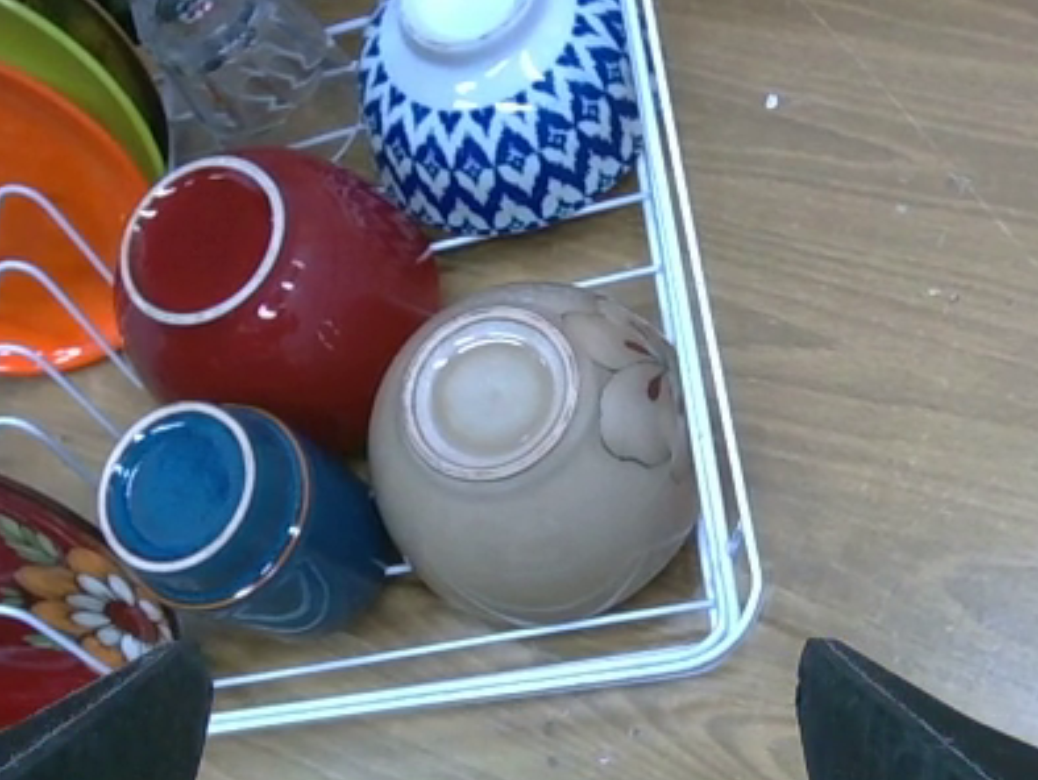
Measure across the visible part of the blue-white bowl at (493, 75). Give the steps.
Physical size: about 9.3 cm
Edge pixels: (361, 102), (626, 57)
Size in the image = sqrt((626 - 361)^2 + (102 - 57)^2) = 269 px
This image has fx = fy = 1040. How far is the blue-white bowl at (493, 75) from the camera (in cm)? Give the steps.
Distance = focal length * physical size / size in the image = 1040 * 9.3 / 269 = 36.0 cm
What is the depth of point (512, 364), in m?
0.295
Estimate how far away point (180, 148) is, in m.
0.408
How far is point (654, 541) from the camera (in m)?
0.308
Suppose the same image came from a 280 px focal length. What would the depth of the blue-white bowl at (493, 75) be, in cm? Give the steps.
Distance = focal length * physical size / size in the image = 280 * 9.3 / 269 = 9.7 cm
